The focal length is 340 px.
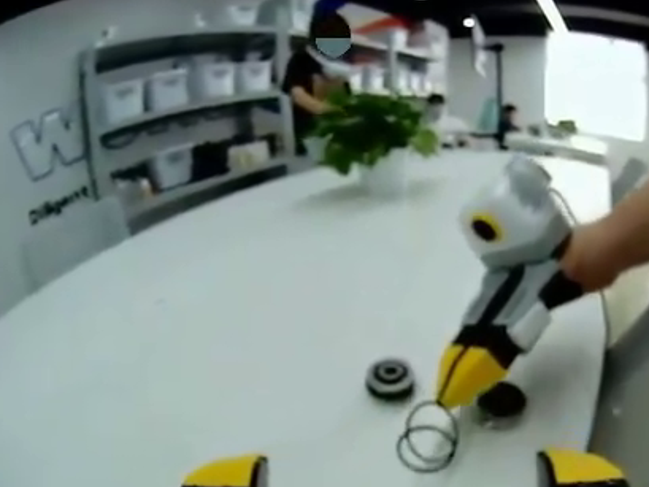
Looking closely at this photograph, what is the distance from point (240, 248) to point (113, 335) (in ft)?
1.027

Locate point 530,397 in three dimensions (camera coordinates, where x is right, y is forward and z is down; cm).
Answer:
(17.4, 22.7, 12.9)

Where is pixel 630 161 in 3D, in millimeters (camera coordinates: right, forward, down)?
(1050, 813, -364)

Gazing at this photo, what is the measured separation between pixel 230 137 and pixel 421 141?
2.328m

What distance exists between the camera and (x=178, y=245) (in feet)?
2.586

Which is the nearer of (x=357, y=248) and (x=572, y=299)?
(x=572, y=299)

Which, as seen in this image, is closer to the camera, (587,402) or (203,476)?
(203,476)

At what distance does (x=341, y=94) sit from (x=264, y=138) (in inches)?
85.77

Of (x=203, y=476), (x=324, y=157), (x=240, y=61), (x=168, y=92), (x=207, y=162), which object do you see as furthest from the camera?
(x=240, y=61)

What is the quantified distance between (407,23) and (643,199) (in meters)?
4.675

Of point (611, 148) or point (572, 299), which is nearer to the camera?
point (572, 299)

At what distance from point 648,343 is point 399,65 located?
4.117 meters

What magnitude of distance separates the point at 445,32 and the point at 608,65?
249.3cm

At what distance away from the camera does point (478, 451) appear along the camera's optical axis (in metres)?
0.194

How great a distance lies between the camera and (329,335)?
36.3 centimetres

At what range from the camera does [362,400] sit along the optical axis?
26.8 centimetres

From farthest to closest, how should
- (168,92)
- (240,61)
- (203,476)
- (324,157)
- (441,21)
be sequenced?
(441,21) > (240,61) > (168,92) > (324,157) > (203,476)

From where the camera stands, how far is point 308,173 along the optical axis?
1.403m

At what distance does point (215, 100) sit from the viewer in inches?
79.74

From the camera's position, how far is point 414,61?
376.1 centimetres

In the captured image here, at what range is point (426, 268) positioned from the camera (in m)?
0.476

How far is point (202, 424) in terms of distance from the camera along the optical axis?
0.266 m

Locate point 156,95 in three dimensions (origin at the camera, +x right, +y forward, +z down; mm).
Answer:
(-1084, 1785, -944)
